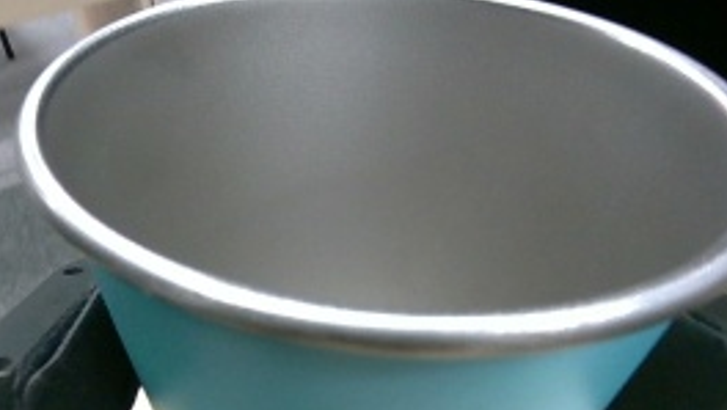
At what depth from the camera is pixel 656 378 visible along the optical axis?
3.25 inches

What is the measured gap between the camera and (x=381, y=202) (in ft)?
0.40

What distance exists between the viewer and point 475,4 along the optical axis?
99 millimetres

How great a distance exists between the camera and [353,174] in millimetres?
118

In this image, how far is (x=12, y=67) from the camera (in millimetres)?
1771

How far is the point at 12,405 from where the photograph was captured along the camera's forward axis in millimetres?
60

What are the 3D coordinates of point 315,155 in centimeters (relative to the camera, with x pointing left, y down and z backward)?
(0.9, -0.9, -11.3)

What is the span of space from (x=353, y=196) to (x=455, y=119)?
2.6 cm

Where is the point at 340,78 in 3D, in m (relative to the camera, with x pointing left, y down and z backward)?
(0.004, -0.022, -0.107)

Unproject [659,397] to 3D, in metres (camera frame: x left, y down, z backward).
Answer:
(-0.040, 0.026, -0.082)

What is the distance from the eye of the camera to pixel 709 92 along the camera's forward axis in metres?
0.08

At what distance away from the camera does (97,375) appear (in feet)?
0.25

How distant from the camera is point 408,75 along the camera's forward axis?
0.352 feet
